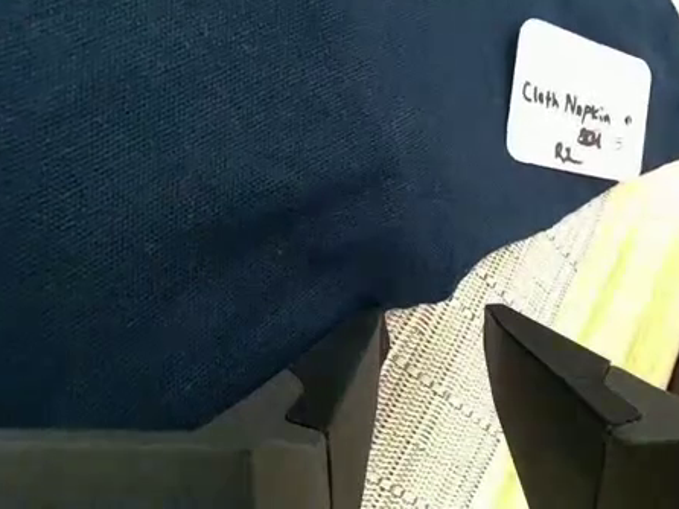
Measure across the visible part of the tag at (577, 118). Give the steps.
Physical size ≈ 3.8 cm
Edges: (571, 170), (587, 40)
Apparent size = √((587 - 571)² + (170 - 40)²) = 131 px
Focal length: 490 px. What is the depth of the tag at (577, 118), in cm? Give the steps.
Depth = focal length · physical size / apparent size = 490 · 3.8 / 131 = 14.2 cm
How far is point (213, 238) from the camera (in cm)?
8.7
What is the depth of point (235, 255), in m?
0.09
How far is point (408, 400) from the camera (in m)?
0.12
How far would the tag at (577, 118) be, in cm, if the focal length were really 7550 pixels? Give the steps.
Depth = focal length · physical size / apparent size = 7550 · 3.8 / 131 = 219.0 cm
